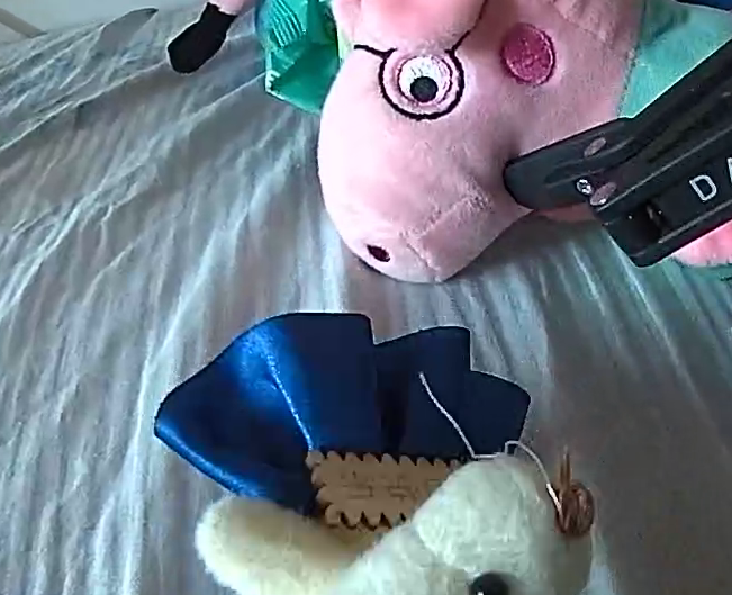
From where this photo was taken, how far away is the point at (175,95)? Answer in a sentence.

Relative to the camera, the point at (175,95) sits at a depth of 339 millimetres.

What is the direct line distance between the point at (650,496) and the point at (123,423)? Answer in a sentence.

The point at (650,496) and the point at (123,423) are 140 millimetres apart.

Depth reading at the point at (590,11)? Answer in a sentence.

The z-distance from the camera to the point at (590,11) is 175 millimetres.

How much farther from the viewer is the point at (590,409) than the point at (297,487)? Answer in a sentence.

Subtracting the depth of the point at (297,487) from that of the point at (590,409) gives 71 millimetres.

